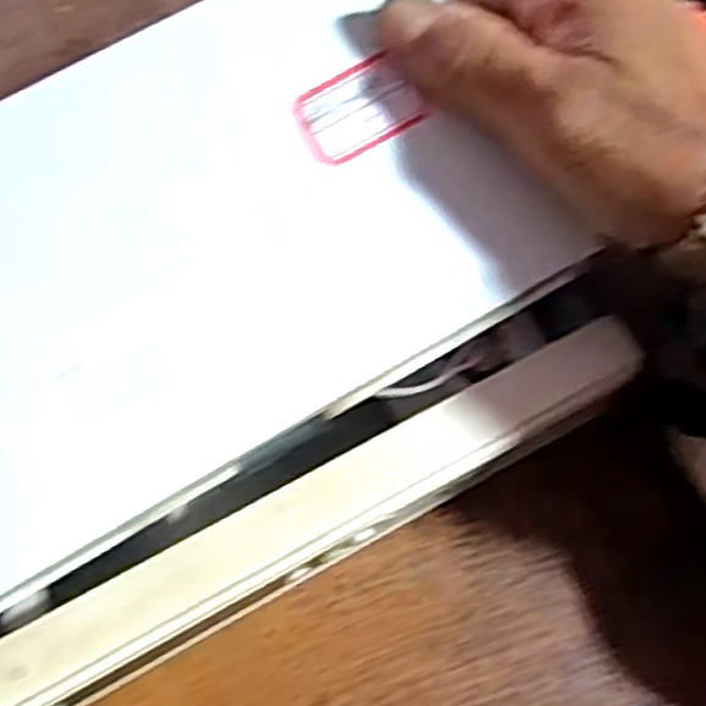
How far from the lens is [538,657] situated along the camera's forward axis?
0.278 m

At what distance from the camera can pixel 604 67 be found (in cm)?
23.5

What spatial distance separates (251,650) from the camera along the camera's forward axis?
273 mm

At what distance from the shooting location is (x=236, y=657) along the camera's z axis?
0.272 m

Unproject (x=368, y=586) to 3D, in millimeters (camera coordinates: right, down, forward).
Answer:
(4, 74, 286)

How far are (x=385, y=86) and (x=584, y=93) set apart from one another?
0.059 metres

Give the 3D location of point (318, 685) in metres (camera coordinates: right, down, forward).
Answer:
(-0.011, 0.099, 0.270)

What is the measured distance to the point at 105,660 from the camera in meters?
0.236

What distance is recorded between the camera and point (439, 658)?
0.905 ft

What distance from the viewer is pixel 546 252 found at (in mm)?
265

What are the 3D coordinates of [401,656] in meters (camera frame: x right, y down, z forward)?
(0.014, 0.091, 0.275)

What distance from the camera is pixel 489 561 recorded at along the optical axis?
291 millimetres

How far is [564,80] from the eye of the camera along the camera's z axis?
236mm
